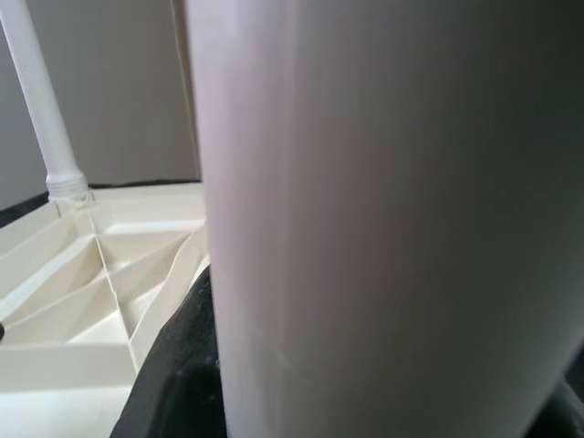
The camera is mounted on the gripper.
The estimated distance from the white tube at [383, 220] to pixel [246, 235] is 26 mm.
The distance from the camera to pixel [246, 235] is 70 mm.
